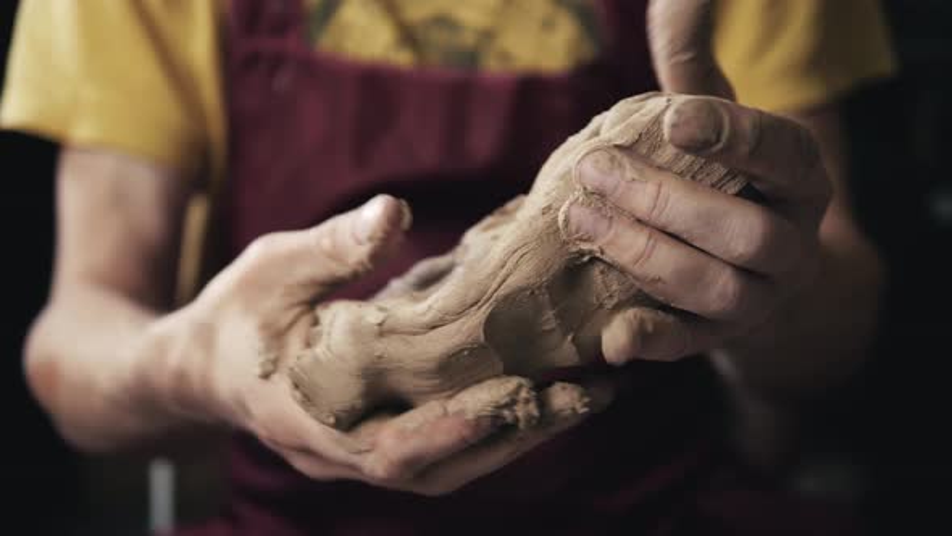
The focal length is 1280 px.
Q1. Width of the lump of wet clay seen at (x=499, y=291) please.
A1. Roughly 87 mm.

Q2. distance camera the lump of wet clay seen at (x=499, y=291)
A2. The lump of wet clay seen at (x=499, y=291) sits about 523 mm away.

